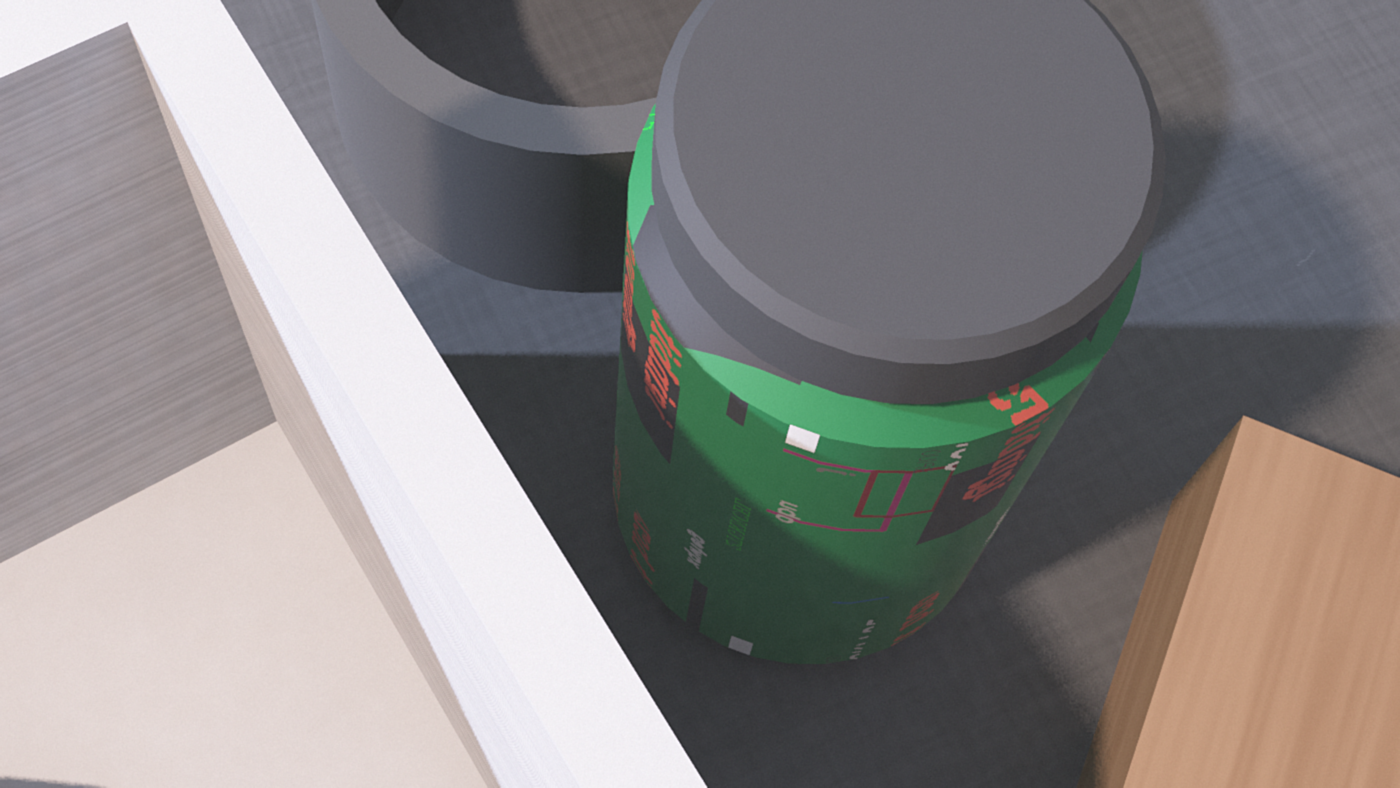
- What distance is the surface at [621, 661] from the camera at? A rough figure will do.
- 7 inches
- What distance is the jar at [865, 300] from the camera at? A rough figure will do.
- 8 inches
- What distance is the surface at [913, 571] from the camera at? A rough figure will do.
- 10 inches
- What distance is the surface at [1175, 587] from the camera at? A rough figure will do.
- 11 inches
